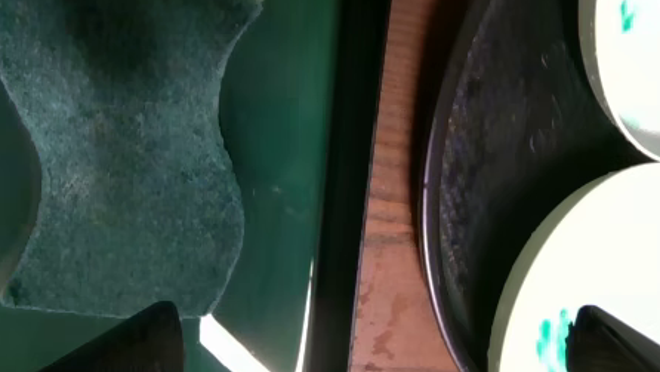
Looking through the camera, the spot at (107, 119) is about 150 mm away.
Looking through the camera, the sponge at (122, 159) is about 155 mm away.
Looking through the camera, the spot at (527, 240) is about 234 mm away.
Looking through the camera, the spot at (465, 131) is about 209 mm away.
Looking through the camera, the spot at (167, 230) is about 166 mm away.
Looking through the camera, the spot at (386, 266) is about 222 mm away.
